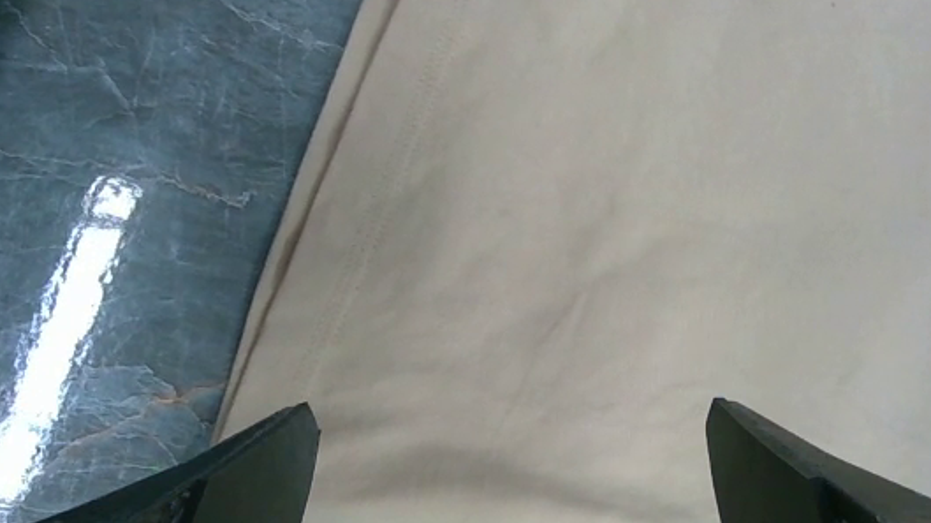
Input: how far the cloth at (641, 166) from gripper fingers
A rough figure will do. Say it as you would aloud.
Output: Sixteen centimetres.
